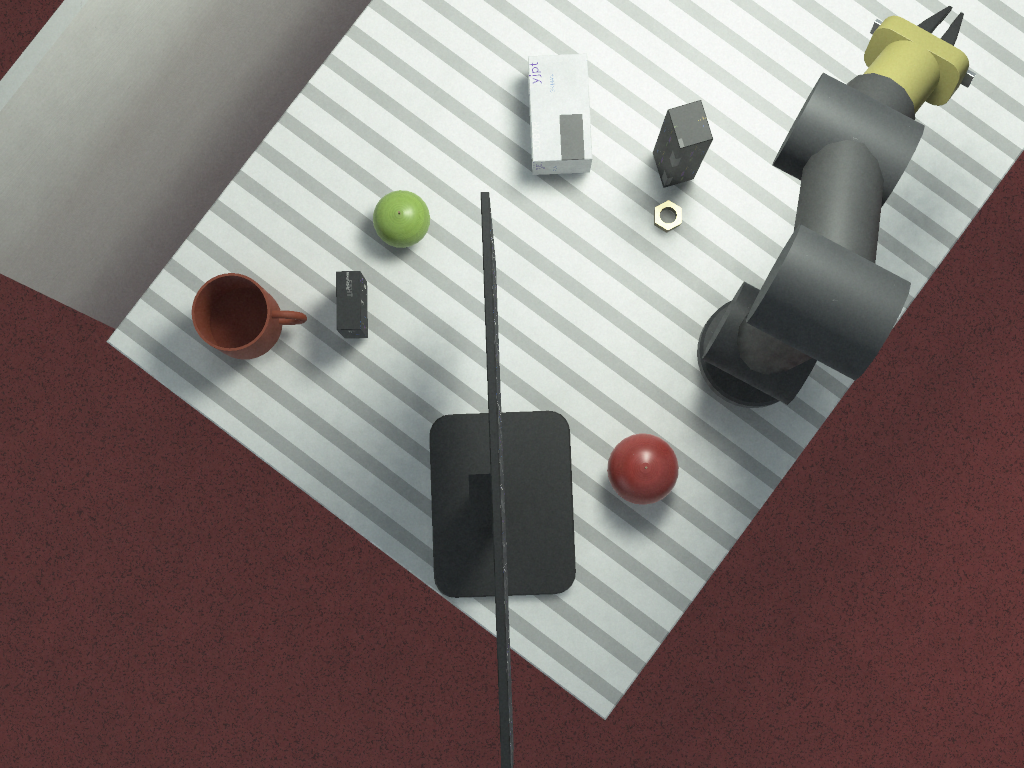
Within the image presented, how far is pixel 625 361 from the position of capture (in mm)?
1899

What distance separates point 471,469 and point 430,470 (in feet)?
0.162

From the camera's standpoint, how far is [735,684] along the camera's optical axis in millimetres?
2743

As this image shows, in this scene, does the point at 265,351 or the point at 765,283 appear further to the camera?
the point at 265,351

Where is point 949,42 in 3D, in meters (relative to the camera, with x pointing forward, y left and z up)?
(1.626, -0.456, 0.356)

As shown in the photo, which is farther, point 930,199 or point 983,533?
point 983,533

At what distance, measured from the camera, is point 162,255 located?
239.1 cm

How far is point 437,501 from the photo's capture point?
6.151 ft

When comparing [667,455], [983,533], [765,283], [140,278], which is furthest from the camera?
[983,533]

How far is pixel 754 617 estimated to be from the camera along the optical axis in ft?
9.034

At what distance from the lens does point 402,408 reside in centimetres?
189.5

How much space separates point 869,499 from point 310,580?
1002 millimetres

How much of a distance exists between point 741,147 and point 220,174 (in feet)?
2.821

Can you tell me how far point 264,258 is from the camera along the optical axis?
6.275 feet

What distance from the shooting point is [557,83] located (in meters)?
1.857

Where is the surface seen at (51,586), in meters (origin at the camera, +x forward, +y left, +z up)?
(2.766, 0.816, -0.359)

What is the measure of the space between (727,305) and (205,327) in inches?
24.62
